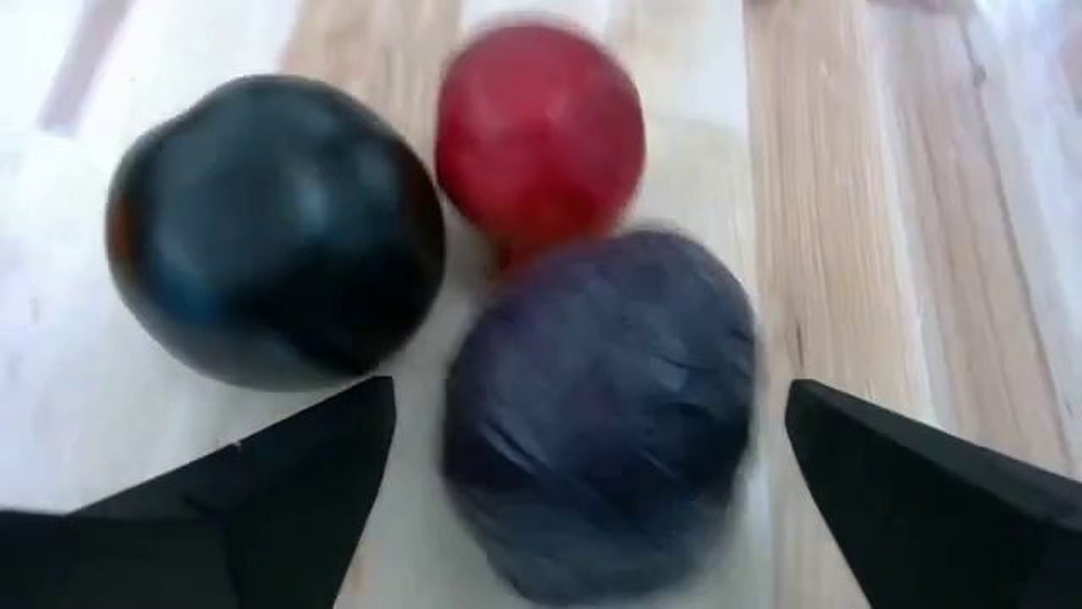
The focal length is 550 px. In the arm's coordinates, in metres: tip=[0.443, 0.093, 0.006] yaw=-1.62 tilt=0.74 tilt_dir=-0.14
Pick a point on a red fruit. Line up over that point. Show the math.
Red fruit: pixel (543, 126)
Where the gripper would land: (595, 400)
Gap right in the picture ~ -0.013 m
Gap up in the picture ~ 0.042 m
Picture right, in the arm's axes = (cos(yaw), sin(yaw)) = (cos(-1.62), sin(-1.62)) = (-0.049, -0.999)
Picture up, in the arm's axes = (-sin(yaw), cos(yaw)) = (0.999, -0.049)
Move = gap right * picture right + gap up * picture up = -0.013 * (-0.049, -0.999) + 0.042 * (0.999, -0.049) = (0.043, 0.011) m
Target = tip + move = (0.443, 0.093) + (0.043, 0.011) = (0.486, 0.104) m
Distance to move = sqrt(0.043**2 + 0.011**2) = 0.044 m
Lined up to begin with (within 0.02 m)? 0.044 >= 0.02, so no
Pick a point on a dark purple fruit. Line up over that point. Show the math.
Dark purple fruit: pixel (601, 430)
Where the gripper would land: (595, 400)
Gap right in the picture ~ -0.005 m
Gap up in the picture ~ -0.011 m
Picture right, in the arm's axes = (cos(yaw), sin(yaw)) = (cos(-1.62), sin(-1.62)) = (-0.049, -0.999)
Picture up, in the arm's axes = (-sin(yaw), cos(yaw)) = (0.999, -0.049)
Move = gap right * picture right + gap up * picture up = -0.005 * (-0.049, -0.999) + (-0.011) * (0.999, -0.049) = (-0.011, 0.006) m
Target = tip + move = (0.443, 0.093) + (-0.011, 0.006) = (0.432, 0.099) m
Distance to move = sqrt((-0.011)**2 + 0.006**2) = 0.013 m
Lined up to begin with (within 0.02 m)? 0.013 < 0.02, so yes
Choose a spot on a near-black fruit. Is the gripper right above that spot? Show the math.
Near-black fruit: pixel (271, 229)
Where the gripper would land: (595, 400)
Gap right in the picture ~ -0.054 m
Gap up in the picture ~ 0.017 m
Picture right, in the arm's axes = (cos(yaw), sin(yaw)) = (cos(-1.62), sin(-1.62)) = (-0.049, -0.999)
Picture up, in the arm's axes = (-sin(yaw), cos(yaw)) = (0.999, -0.049)
Move = gap right * picture right + gap up * picture up = -0.054 * (-0.049, -0.999) + 0.017 * (0.999, -0.049) = (0.020, 0.053) m
Target = tip + move = (0.443, 0.093) + (0.020, 0.053) = (0.463, 0.146) m
Distance to move = sqrt(0.020**2 + 0.053**2) = 0.057 m
Lined up (within 0.02 m)? 0.057 >= 0.02, so no
